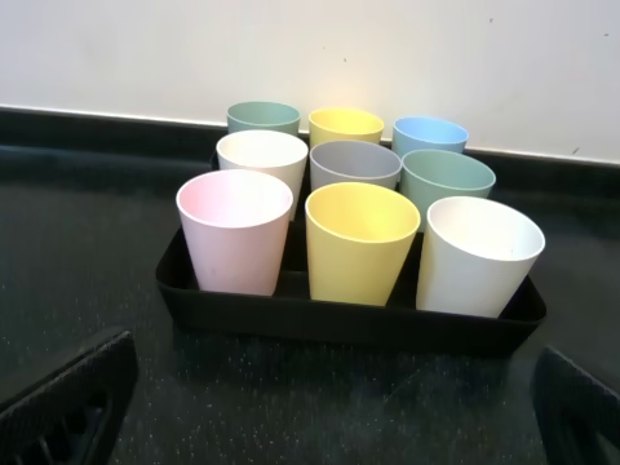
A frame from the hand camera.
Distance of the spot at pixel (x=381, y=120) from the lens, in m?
0.44 m.
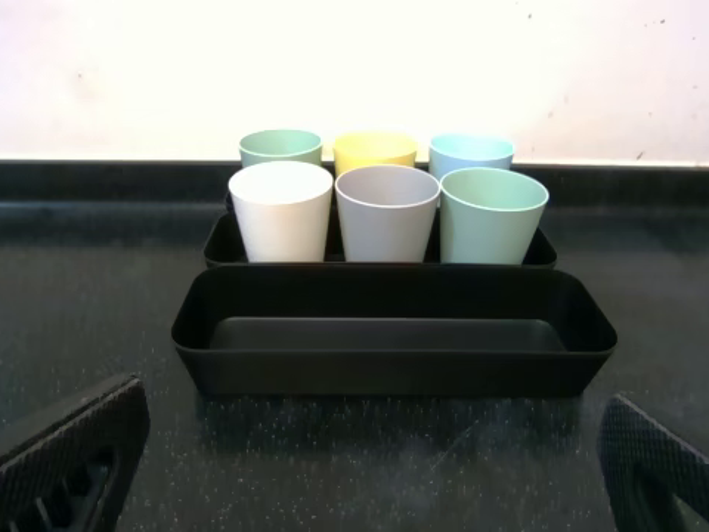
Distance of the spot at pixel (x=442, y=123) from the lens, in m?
0.48 m.
